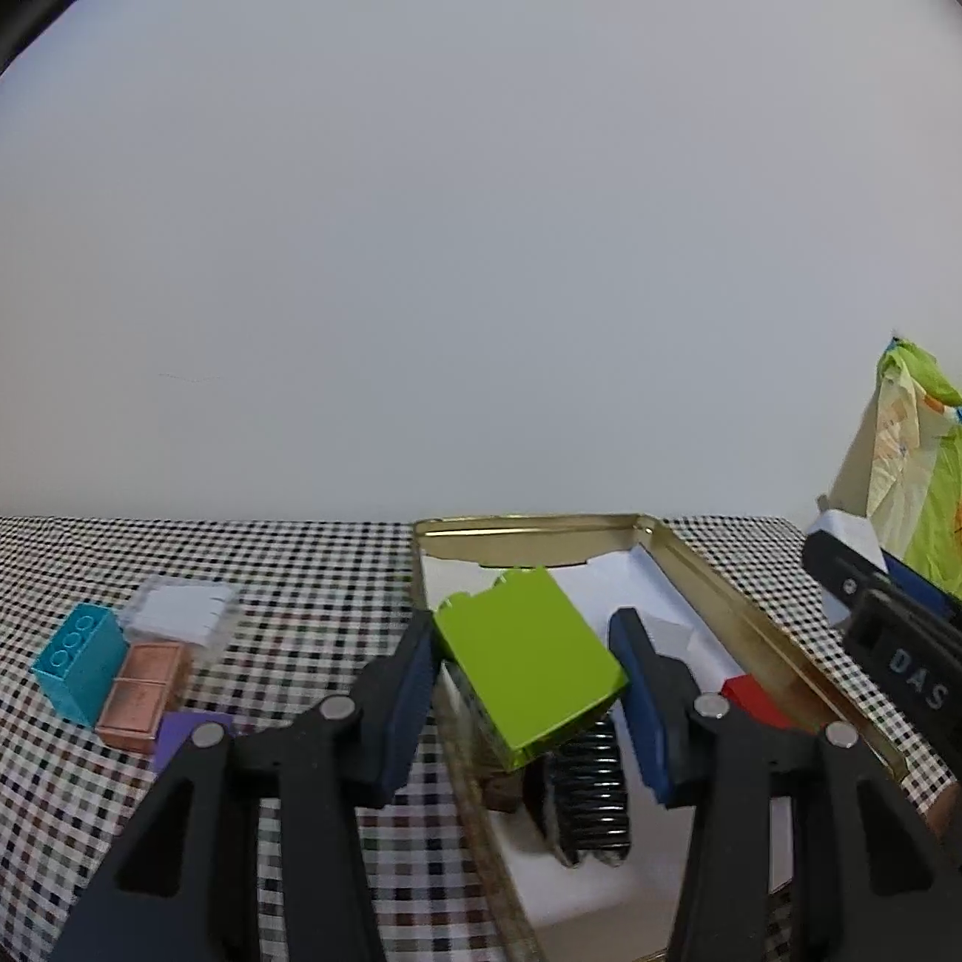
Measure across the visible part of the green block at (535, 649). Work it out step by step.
True size ≈ 3.2 cm
Opposite edges: (465, 693), (585, 620)
Size in pixels = √((585 - 465)² + (693 - 620)²) = 140 px
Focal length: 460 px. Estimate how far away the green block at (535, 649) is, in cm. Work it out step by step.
Depth = focal length · true size / size in pixels = 460 · 3.2 / 140 = 10.5 cm
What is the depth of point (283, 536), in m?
0.355
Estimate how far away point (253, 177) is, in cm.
24.6
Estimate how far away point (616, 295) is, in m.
0.373
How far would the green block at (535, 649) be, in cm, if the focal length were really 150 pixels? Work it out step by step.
Depth = focal length · true size / size in pixels = 150 · 3.2 / 140 = 3.4 cm
